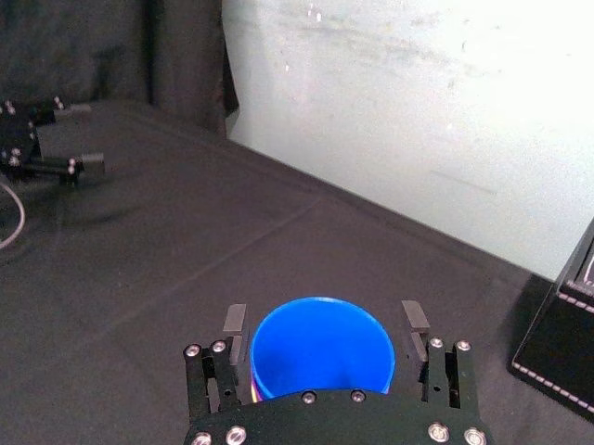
(1) What's the camera's distance to the blue cup near [320, 348]?
A. 20.1 cm B. 29.7 cm
Solution: A
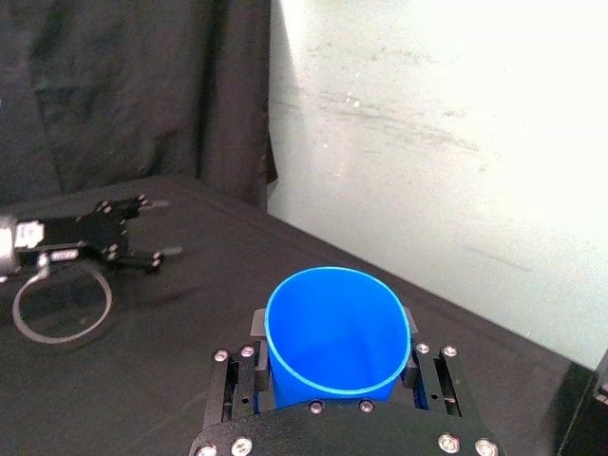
(2) What's the camera's distance to the blue cup near [334, 332]?
A. 35.3 cm B. 19.2 cm
Solution: B
